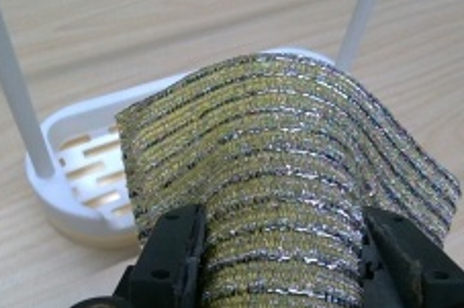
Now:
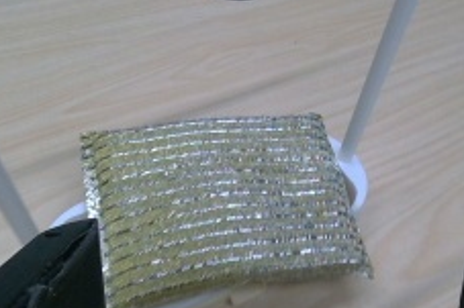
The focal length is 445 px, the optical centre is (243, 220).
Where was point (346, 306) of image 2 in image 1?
hidden
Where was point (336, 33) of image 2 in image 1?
out of view
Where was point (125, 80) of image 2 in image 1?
[117, 3]
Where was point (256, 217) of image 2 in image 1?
moved
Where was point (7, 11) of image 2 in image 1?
out of view
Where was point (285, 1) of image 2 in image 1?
out of view
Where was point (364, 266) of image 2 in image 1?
moved
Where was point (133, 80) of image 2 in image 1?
[125, 3]
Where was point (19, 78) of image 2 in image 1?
out of view
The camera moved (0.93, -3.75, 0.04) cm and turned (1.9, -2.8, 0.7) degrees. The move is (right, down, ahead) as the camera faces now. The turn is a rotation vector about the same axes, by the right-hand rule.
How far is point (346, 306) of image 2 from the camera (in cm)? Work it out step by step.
Same point in image 1: hidden, so can't triangulate
Depth ≈ 21.8 cm
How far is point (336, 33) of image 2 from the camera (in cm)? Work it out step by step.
Same point in image 1: out of view, so can't triangulate
Depth ≈ 33.7 cm
